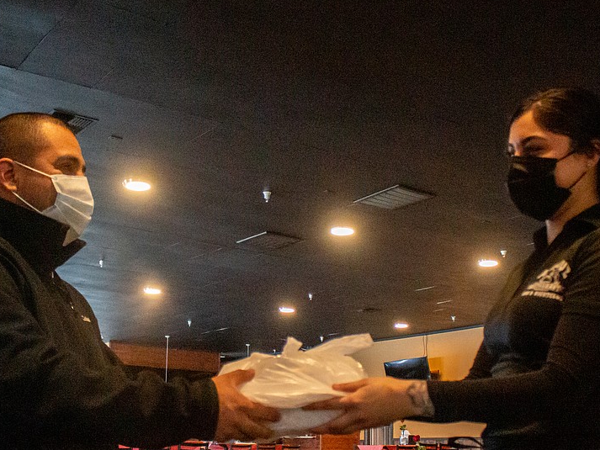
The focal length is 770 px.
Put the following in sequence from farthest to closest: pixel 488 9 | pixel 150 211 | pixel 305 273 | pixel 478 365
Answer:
pixel 305 273, pixel 150 211, pixel 488 9, pixel 478 365

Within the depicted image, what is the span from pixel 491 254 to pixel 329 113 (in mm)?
4308

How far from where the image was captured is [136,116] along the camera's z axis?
513cm

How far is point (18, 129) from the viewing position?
5.13ft

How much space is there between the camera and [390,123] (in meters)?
5.21

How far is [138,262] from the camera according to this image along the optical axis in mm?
9236

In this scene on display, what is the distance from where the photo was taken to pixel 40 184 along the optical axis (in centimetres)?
155

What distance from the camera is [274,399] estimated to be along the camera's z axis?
1.22 m

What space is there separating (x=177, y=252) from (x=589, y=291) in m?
7.82

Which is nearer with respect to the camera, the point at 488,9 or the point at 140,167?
the point at 488,9

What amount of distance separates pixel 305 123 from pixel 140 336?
11.1 metres

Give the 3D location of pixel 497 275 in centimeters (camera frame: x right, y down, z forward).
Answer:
(252, 65, 983)

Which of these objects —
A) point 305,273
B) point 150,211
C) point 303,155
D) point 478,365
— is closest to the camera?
point 478,365

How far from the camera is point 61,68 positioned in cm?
449

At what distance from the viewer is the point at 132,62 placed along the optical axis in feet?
14.5

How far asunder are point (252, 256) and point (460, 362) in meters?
6.67

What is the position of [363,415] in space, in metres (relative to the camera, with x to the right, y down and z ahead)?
(0.10, 0.31, 1.22)

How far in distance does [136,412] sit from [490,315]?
67cm

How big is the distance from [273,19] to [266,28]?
0.31ft

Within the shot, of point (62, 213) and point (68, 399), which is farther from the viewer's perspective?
point (62, 213)

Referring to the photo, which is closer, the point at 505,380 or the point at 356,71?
the point at 505,380

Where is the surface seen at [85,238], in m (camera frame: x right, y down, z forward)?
(-2.25, 0.14, 7.96)

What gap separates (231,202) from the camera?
6925 millimetres
